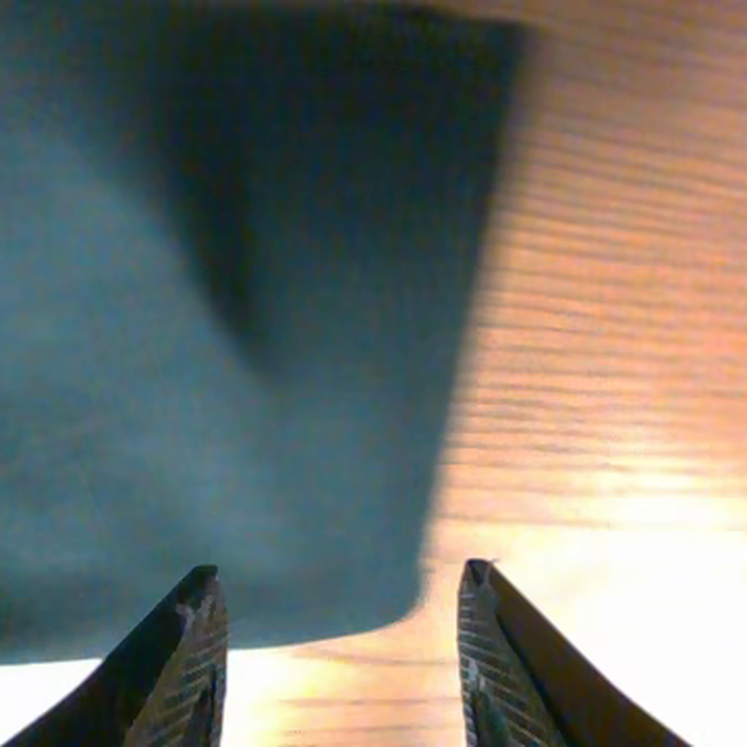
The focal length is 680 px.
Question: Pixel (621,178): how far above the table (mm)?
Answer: 0

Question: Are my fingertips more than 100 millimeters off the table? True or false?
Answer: False.

